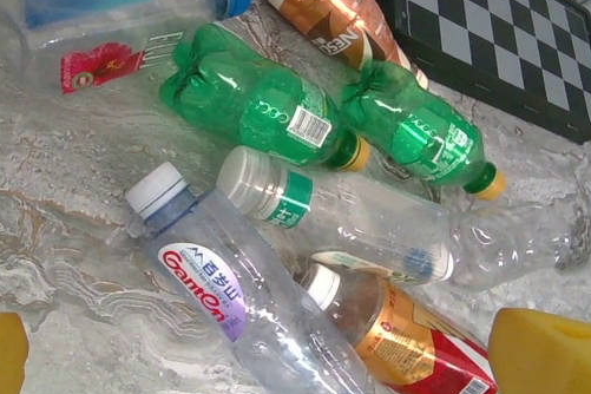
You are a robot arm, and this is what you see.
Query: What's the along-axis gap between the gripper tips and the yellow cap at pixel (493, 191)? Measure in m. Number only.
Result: 0.277
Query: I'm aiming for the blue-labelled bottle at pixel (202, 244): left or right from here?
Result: left
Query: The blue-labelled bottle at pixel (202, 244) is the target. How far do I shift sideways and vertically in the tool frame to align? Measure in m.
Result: 0.027 to the left, 0.069 down
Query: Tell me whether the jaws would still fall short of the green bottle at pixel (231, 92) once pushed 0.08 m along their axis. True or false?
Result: True
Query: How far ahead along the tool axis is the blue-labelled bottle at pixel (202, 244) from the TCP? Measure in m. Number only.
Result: 0.128
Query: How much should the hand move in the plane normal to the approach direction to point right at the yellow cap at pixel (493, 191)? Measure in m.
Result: 0.204 to the right, 0.119 down
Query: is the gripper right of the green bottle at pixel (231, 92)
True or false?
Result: True
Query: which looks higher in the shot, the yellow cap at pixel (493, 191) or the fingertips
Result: The yellow cap at pixel (493, 191)
